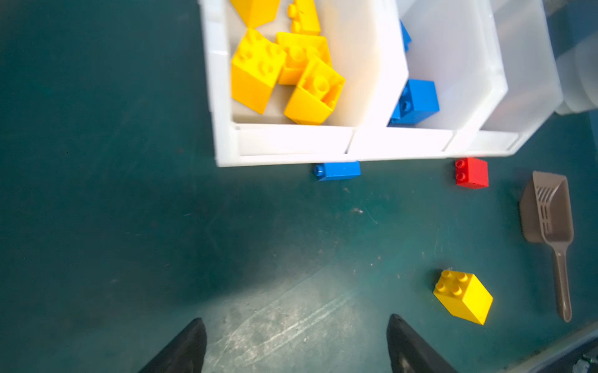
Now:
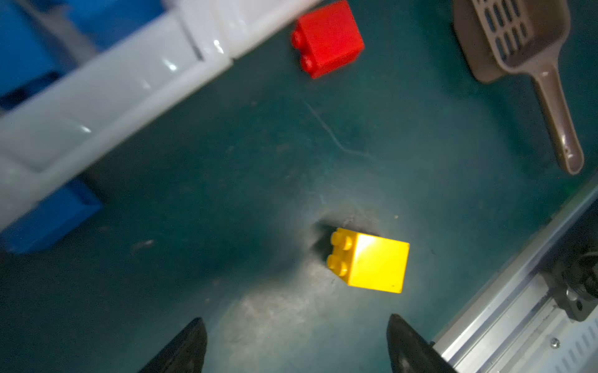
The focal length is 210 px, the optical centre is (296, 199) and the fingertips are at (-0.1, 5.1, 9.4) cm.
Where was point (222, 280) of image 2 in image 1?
[383, 257]
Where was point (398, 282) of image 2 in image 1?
[483, 317]
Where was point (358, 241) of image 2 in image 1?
[472, 278]
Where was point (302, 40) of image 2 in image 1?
[464, 166]
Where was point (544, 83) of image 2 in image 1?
[559, 259]
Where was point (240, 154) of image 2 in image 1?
[415, 197]
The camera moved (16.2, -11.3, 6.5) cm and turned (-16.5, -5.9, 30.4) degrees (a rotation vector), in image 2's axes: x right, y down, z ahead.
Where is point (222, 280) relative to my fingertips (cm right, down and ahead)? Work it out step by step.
Match in image 1: (383, 257)
Lens distortion: small
With the camera's turn undone = (383, 257) rotated by (16.5, 5.9, -30.4) degrees = (411, 139)
Shift in x = 411 − 222 = 189 px
Pixels from centre = 411 − 296 = 115 px
Depth = (focal length × move right − pixels from centre × move ahead) / shift = (210 × 16.2 − 115 × 6.5) / 189 = (3402 − 747.5) / 189 = 2654.5 / 189 = 14.0 cm
Right of the camera ≈ -4.9 cm
Down from the camera ≈ 5.0 cm
From the fingertips = (right, down, depth) − fingertips = (-4.9, 5.0, 14.0) − (-0.1, 5.1, 9.4) = (-4.8, -0.1, 4.6) cm
Would the fingertips close on that exact spot? no
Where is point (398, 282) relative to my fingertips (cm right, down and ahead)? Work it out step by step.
Match in image 1: (483, 317)
Lens distortion: small
With the camera's turn undone = (483, 317) rotated by (16.5, 5.9, -30.4) degrees = (536, 140)
Shift in y = 140 − 282 = -142 px
Pixels from centre = 140 − 199 = -59 px
Depth = (focal length × move down − pixels from centre × move ahead) / shift = (210 × (-11.3) − (-59) × 6.5) / (-142) = (-2373 − (-383.5)) / (-142) = -1989.5 / (-142) = 14.0 cm
Right of the camera ≈ 6.8 cm
Down from the camera ≈ 5.2 cm
From the fingertips = (right, down, depth) − fingertips = (6.8, 5.2, 14.0) − (-0.1, 5.1, 9.4) = (6.9, 0.1, 4.6) cm
Would the fingertips close on that exact spot? no
